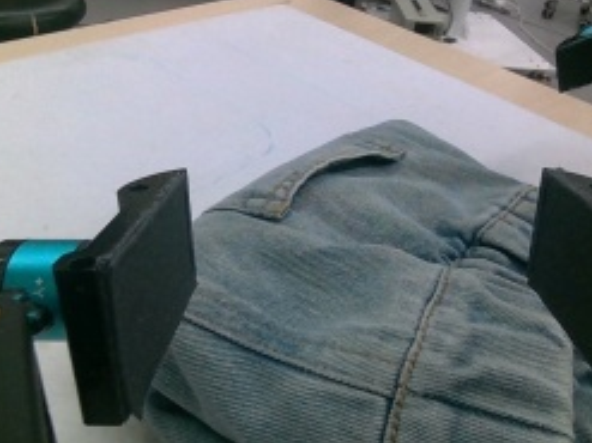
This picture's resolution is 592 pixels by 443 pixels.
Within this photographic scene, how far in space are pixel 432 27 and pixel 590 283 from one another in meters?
2.103

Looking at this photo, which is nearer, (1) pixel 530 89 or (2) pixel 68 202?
(2) pixel 68 202

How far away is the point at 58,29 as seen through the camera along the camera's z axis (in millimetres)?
1013

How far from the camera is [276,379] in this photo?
0.149m

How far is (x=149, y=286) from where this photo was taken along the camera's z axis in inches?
3.38

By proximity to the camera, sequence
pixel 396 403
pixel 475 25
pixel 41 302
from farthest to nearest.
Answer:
pixel 475 25 > pixel 396 403 > pixel 41 302

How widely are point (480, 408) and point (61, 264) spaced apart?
0.111 meters

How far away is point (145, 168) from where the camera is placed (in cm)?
29.6

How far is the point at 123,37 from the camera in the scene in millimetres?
431

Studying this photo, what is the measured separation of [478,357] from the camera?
0.478 feet

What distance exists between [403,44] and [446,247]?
1.203 ft

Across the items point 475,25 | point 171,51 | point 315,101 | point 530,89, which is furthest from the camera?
point 475,25

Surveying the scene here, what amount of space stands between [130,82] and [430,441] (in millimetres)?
321

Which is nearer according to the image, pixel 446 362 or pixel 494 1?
pixel 446 362

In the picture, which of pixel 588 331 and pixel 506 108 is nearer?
pixel 588 331

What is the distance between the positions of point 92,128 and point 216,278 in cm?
19.7

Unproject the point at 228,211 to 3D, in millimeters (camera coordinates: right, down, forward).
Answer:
(-25, -4, 197)

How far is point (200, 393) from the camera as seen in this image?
0.158 meters

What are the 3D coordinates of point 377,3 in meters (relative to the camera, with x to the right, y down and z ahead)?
(0.391, -1.045, 2.428)

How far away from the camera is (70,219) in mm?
258

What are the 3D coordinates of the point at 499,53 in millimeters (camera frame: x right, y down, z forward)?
(841, -693, 2082)

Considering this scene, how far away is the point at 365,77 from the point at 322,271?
28.6 cm

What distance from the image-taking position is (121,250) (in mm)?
76
